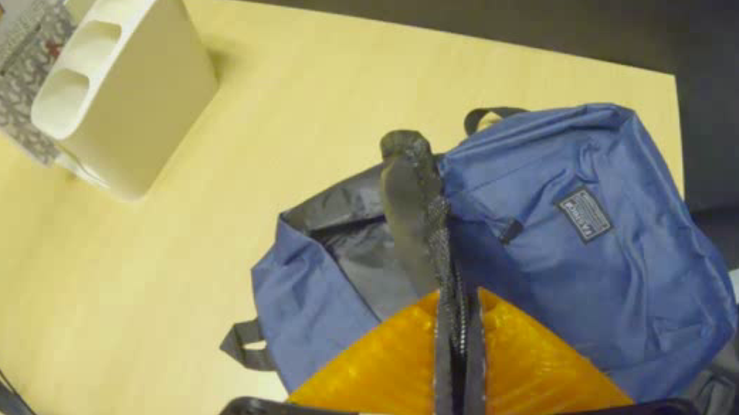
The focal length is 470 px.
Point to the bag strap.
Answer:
(412, 191)

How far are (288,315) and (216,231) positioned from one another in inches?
5.67

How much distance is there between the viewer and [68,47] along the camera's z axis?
1.397ft

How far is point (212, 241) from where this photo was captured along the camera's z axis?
0.475 m

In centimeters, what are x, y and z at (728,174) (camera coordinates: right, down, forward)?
(44.0, -2.8, 45.2)

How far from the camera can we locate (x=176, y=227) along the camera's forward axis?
490 millimetres

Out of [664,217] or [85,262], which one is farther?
[85,262]

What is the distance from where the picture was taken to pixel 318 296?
1.307 feet

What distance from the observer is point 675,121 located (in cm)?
43.7

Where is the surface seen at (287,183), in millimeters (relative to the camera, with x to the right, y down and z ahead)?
(-88, -28, 491)

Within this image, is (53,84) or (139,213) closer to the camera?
(53,84)

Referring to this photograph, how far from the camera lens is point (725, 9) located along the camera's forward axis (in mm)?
308

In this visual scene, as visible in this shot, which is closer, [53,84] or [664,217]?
[664,217]

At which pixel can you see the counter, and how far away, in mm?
(151, 288), 462 mm

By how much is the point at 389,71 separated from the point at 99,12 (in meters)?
0.371

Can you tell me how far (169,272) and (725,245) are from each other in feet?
2.456

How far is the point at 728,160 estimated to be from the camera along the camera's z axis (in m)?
0.441

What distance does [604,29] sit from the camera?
1.396 feet

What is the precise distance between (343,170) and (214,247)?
6.56 inches
